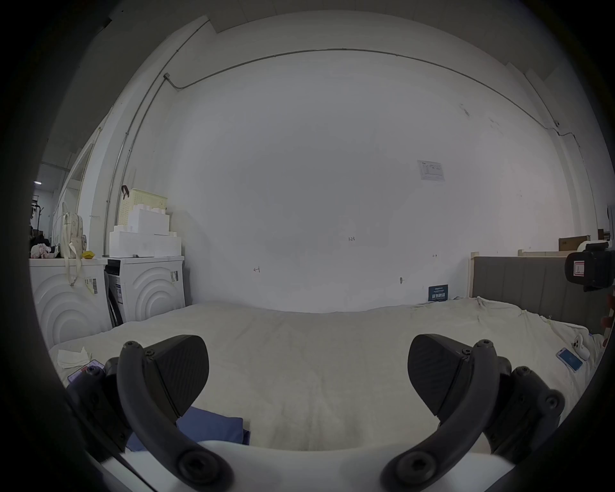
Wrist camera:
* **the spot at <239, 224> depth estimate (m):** 1.25
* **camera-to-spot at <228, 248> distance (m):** 1.26
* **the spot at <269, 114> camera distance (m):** 1.26
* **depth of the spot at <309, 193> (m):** 1.20
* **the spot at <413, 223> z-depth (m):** 1.11
